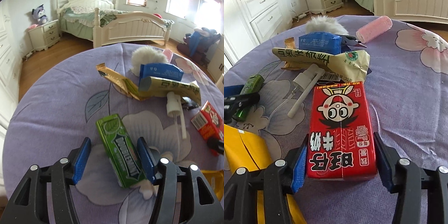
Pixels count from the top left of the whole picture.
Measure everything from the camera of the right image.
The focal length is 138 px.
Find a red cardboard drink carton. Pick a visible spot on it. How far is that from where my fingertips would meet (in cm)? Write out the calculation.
Where the fingertips would meet: pixel (343, 140), depth ≈ 12.9 cm
Red cardboard drink carton: pixel (341, 130), depth ≈ 10.1 cm
Ahead = object depth - fingertip depth = 10.1 - 12.9 = -2.8 cm
Right of the fingertips ≈ -0.2 cm
Down from the fingertips ≈ -1.6 cm
Total distance = sqrt(ahead^2 + right^2 + down^2) = sqrt((-2.8)^2 + (-0.2)^2 + (-1.6)^2) = 3.2 cm
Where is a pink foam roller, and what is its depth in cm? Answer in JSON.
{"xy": [374, 28], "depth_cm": 21.5}
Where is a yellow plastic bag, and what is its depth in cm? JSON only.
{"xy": [242, 150], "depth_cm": 9.3}
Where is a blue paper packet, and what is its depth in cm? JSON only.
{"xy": [320, 42], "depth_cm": 17.0}
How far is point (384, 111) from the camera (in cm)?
14.3
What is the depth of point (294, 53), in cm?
16.5
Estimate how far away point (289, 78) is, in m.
0.202
